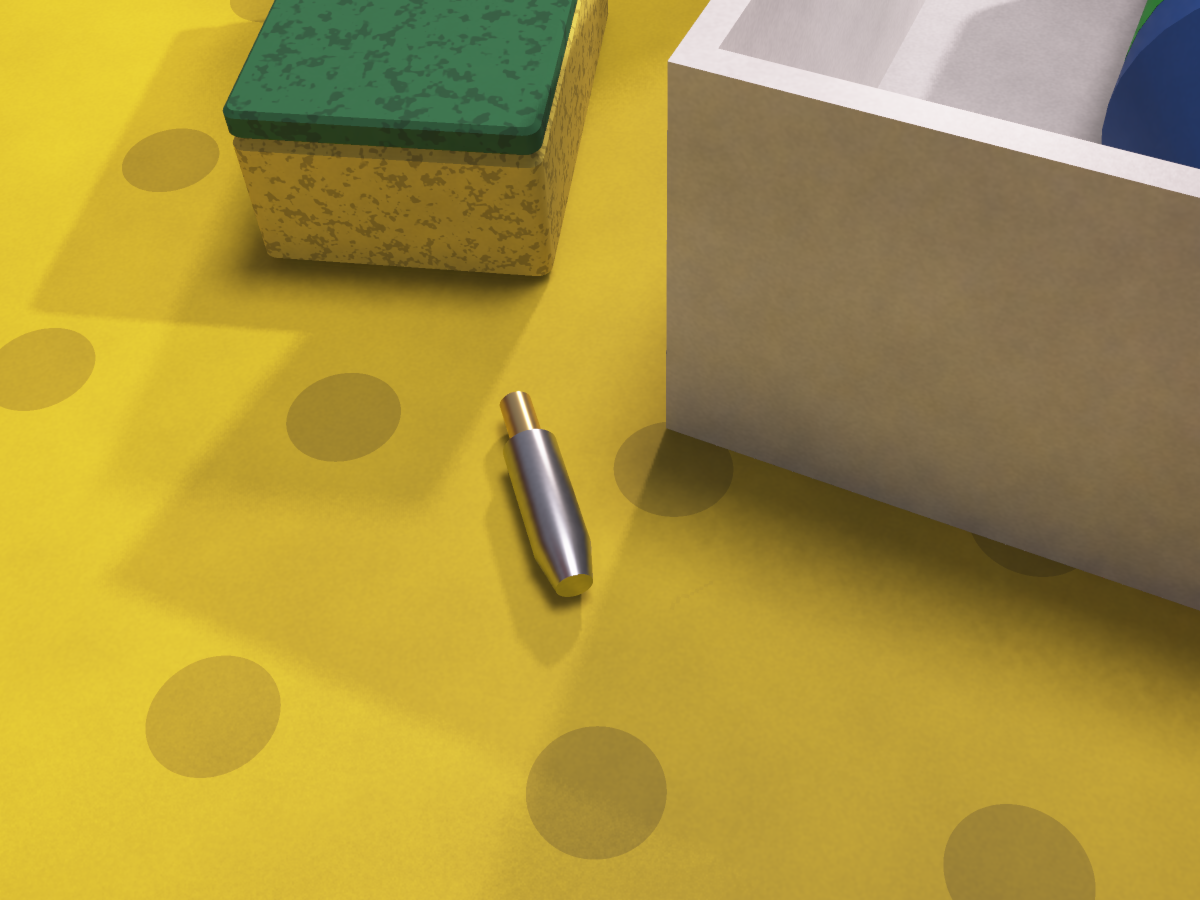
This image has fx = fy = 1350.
Which one is more in the foreground, the plug at [546, 498] or the point at [891, 60]?
The plug at [546, 498]

If I'm looking through this camera, how far away is the point at [524, 511]?
21.4cm

If I'm looking through this camera, how far away is the point at [407, 354]?
24.5cm

Is the point at [116, 233] in excess of 36cm from the lens? (yes/no)
No

